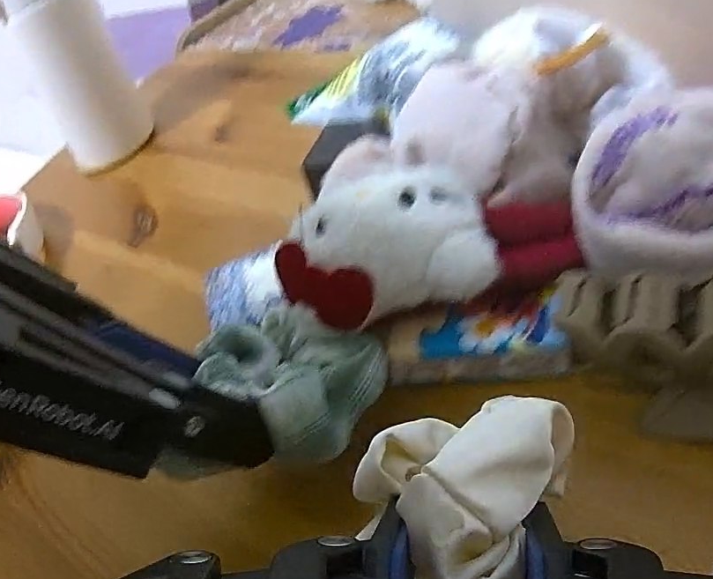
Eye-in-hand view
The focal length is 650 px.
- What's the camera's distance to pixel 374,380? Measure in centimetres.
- I'd say 21.7cm.
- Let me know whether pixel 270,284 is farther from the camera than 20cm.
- yep
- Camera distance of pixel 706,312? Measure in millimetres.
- It's 171mm away.
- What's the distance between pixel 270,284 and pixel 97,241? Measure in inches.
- They're about 7.1in apart.
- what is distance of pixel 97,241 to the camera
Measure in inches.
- About 15.1in from the camera.
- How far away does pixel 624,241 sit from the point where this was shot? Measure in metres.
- I'd say 0.199m.
